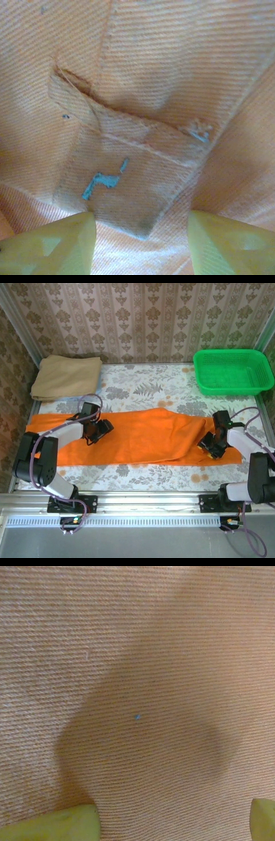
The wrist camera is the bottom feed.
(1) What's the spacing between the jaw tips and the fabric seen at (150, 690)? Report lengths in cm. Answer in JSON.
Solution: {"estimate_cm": 4.4}
